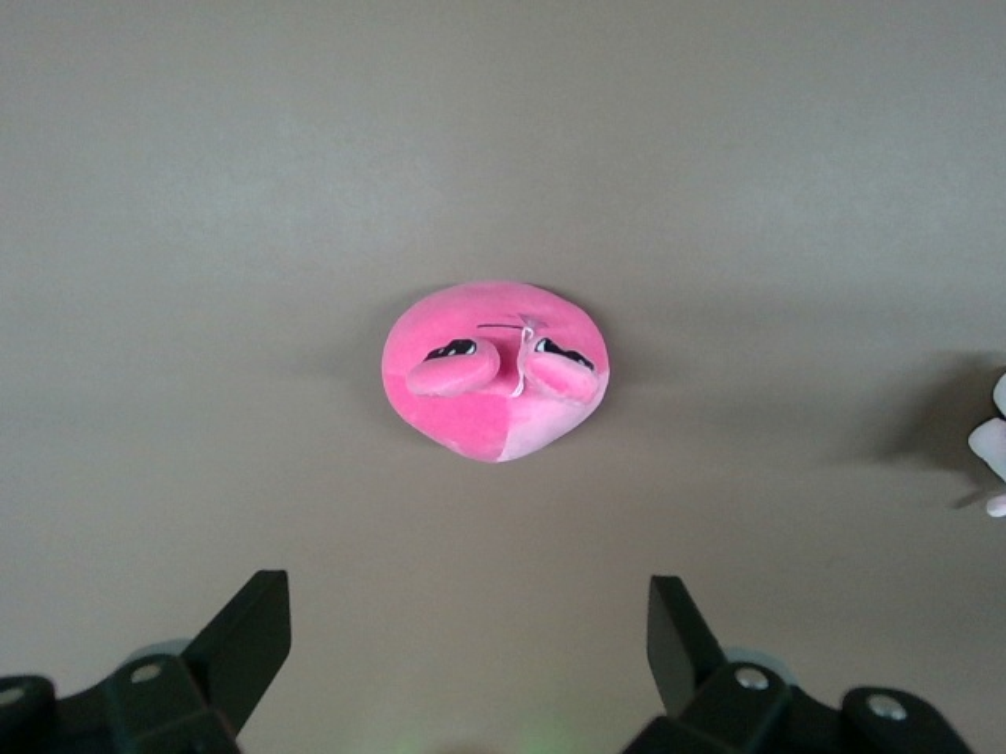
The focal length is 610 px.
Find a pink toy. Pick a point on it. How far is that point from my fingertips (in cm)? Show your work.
Where the fingertips would meet: at (469, 613), depth ≈ 16.4 cm
Pink toy: at (494, 365), depth ≈ 40.9 cm
Forward = object depth - fingertip depth = 40.9 - 16.4 = 24.5 cm
Right of the fingertips ≈ 0.1 cm
Down from the fingertips ≈ -7.5 cm
Total distance = √(forward² + right² + down²) = √(24.5² + 0.1² + (-7.5)²) = 25.6 cm
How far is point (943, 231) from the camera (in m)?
0.542
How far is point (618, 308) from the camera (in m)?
0.563
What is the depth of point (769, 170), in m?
0.535
